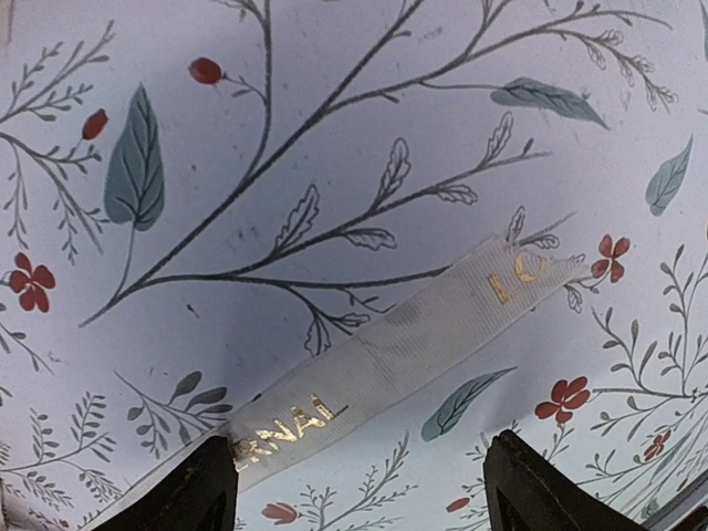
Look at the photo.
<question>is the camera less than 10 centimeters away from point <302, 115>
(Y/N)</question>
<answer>Y</answer>
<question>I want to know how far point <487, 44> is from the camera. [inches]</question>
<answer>The depth is 2.9 inches.</answer>
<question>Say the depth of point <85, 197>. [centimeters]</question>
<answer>It's roughly 7.5 centimeters from the lens.</answer>
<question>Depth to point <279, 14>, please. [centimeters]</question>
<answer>Looks like 6.9 centimeters.</answer>
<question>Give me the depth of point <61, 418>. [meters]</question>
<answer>It's 0.089 meters away.</answer>
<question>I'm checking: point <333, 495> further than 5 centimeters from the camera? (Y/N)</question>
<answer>Y</answer>
